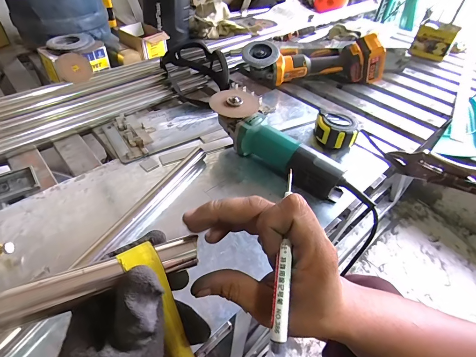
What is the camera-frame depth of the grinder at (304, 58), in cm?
75.2
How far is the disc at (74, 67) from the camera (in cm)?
65.4
